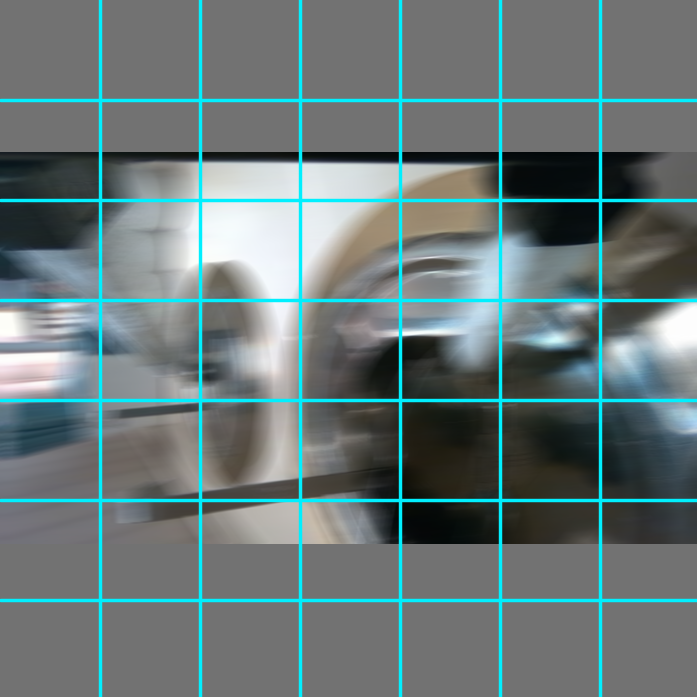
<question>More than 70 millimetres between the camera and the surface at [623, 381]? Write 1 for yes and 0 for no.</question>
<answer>1</answer>
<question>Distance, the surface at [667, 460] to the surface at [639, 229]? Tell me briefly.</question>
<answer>approx 83 millimetres</answer>
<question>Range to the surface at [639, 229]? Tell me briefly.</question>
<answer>Close to 126 millimetres.</answer>
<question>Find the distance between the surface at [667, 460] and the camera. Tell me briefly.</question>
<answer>The surface at [667, 460] sits about 123 millimetres away.</answer>
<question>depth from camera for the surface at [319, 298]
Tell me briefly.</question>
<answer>Close to 287 millimetres.</answer>
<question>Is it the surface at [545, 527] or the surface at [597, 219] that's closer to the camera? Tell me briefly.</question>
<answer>The surface at [597, 219] is closer.</answer>
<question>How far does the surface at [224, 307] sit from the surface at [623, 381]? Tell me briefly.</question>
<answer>Approximately 423 millimetres.</answer>
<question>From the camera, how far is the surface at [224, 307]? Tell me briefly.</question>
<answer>Depth: 457 millimetres.</answer>
